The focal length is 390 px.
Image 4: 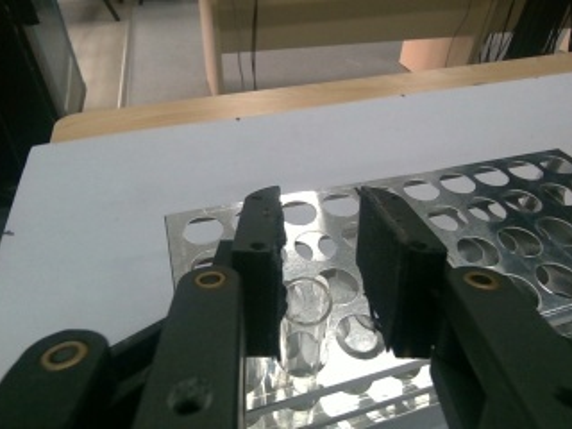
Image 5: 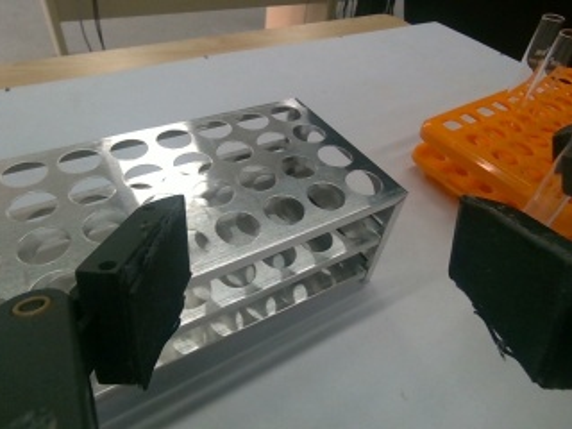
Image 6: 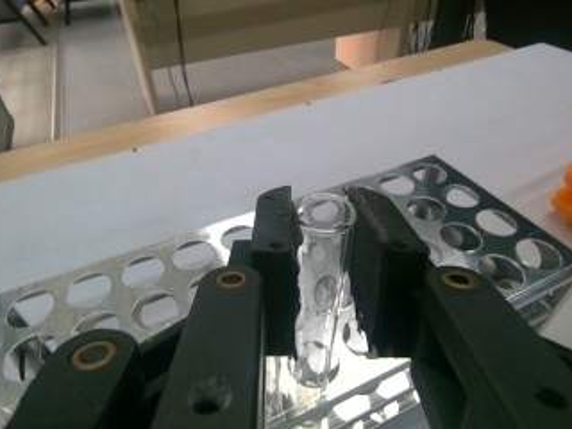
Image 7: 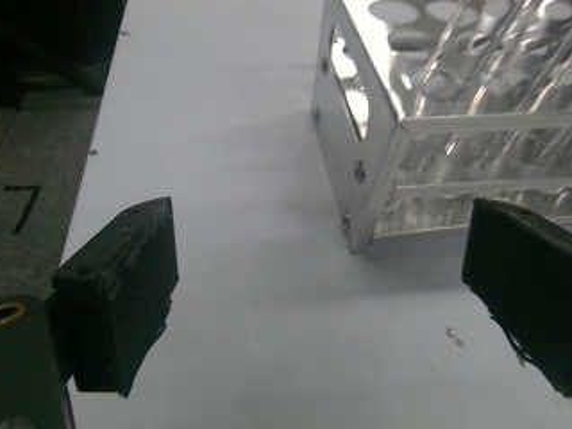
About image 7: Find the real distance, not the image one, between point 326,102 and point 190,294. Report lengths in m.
0.110 m.
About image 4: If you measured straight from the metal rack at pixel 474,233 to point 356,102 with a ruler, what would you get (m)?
0.294 m.
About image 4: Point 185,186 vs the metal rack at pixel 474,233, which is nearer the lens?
The metal rack at pixel 474,233.
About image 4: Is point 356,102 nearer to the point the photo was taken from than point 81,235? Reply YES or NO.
NO.
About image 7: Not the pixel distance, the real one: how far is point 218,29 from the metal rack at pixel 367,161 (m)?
0.202 m.
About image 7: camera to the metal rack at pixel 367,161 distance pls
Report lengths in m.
0.139 m.
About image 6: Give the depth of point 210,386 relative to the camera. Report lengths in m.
0.052 m.
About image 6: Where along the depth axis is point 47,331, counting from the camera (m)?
0.151 m.
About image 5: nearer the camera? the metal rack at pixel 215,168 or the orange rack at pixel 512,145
The metal rack.
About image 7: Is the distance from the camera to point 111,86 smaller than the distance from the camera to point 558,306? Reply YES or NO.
NO.
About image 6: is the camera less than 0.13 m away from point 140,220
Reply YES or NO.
NO.
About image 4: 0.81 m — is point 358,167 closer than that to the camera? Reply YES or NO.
YES.
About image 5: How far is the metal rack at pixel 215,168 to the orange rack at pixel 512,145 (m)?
0.225 m.
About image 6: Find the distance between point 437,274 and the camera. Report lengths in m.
0.076 m.
